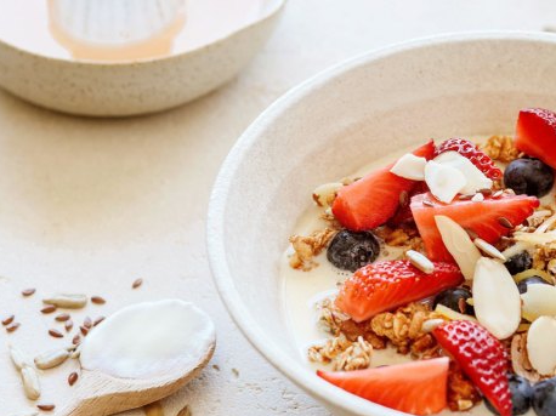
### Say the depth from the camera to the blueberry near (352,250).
About 41.6 cm.

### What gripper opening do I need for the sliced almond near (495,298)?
About 1.2 cm.

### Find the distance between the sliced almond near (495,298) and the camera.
About 39.2 cm.

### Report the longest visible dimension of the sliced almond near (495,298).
About 2.2 cm.

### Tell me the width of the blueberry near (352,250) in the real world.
About 1.6 cm.

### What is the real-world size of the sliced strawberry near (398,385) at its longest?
About 3.3 cm.

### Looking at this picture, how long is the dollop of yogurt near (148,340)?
About 3.9 cm.

